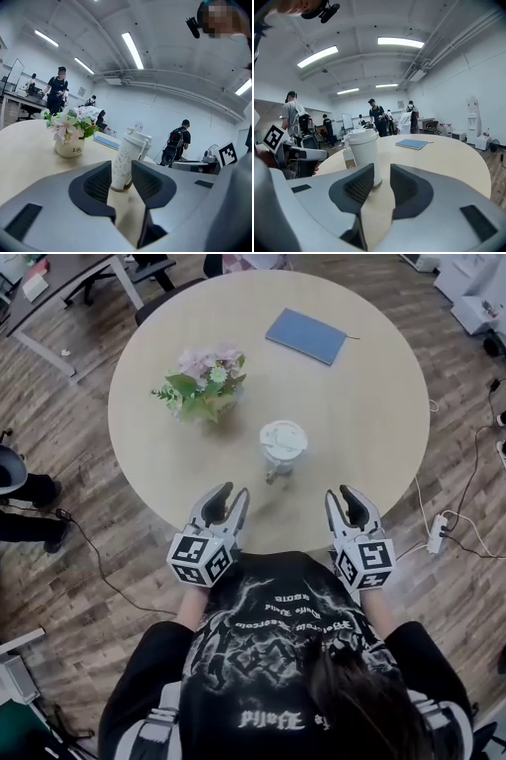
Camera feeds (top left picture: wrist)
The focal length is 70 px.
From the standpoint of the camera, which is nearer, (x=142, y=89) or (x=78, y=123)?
(x=78, y=123)

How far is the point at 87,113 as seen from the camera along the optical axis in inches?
45.26

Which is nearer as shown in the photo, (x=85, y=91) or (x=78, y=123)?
(x=78, y=123)

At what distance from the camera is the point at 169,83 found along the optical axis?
273.2 centimetres

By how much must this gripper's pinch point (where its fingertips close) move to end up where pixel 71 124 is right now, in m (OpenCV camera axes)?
(-0.163, -0.058, 0.078)

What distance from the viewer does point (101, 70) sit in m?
3.735

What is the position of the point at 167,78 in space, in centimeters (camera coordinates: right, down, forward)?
(189.0, -207.4, 276.7)

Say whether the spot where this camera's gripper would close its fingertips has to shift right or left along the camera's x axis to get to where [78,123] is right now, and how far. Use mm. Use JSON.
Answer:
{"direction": "left", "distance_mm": 173}

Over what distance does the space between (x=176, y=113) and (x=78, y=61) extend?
4.839 m

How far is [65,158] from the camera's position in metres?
0.226

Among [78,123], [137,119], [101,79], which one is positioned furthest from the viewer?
[101,79]

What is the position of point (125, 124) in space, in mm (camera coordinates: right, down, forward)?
(-33, -79, 3426)

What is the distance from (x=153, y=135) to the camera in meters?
2.875

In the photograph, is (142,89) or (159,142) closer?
(159,142)

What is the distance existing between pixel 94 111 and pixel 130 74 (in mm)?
3131

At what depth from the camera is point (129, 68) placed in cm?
309.9

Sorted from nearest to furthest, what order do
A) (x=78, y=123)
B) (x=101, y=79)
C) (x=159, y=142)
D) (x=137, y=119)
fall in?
1. (x=78, y=123)
2. (x=159, y=142)
3. (x=137, y=119)
4. (x=101, y=79)

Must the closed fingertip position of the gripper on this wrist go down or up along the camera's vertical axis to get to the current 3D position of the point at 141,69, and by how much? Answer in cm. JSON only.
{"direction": "up", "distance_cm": 200.5}

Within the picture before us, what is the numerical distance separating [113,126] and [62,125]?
138.53 inches

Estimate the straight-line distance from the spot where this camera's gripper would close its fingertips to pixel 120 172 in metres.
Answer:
0.115

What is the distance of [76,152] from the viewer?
26.0 cm

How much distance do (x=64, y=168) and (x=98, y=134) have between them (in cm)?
59.2

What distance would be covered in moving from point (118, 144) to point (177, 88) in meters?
2.941

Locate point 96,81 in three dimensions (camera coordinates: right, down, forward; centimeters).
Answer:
(-220.4, -336.8, 485.1)

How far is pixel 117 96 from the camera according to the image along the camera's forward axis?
12.865 ft

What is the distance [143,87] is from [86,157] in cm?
387.1

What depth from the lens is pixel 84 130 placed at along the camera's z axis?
27.1 cm
